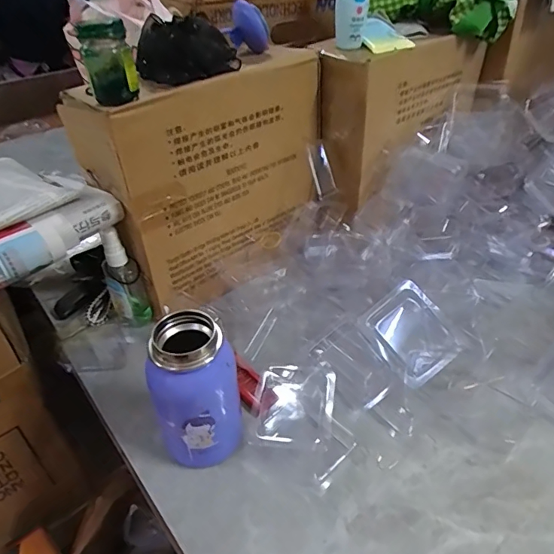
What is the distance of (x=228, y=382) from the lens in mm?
389

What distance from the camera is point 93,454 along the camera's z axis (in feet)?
2.222

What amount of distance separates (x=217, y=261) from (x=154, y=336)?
23.6 centimetres

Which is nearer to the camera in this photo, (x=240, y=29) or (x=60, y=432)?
(x=240, y=29)

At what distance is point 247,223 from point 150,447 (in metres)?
0.297

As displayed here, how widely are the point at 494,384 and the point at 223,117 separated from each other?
41.2 centimetres

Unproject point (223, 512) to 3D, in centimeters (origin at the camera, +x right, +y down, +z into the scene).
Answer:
(-4.6, 20.2, 38.9)

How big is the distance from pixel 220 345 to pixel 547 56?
27.44 inches

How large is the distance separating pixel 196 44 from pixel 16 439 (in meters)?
0.532

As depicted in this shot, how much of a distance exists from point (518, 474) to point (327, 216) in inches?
14.66

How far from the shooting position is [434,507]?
1.269 feet

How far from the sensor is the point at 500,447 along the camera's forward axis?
16.81 inches

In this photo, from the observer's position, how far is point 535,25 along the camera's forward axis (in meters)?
0.662

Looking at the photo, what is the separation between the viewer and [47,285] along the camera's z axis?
0.657 m

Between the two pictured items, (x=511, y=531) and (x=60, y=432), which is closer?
(x=511, y=531)

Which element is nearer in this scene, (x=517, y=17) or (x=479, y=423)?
(x=479, y=423)

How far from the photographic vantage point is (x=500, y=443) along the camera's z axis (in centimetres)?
42.9

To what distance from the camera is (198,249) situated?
563mm

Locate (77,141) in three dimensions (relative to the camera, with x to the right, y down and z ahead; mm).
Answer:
(-209, -143, 477)

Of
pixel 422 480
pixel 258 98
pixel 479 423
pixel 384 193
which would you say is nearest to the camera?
pixel 422 480

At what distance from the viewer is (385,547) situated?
1.194 feet

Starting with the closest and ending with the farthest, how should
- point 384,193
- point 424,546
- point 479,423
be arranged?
point 424,546 < point 479,423 < point 384,193

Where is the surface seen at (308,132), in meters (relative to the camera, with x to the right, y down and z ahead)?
(0.042, -0.190, 0.595)
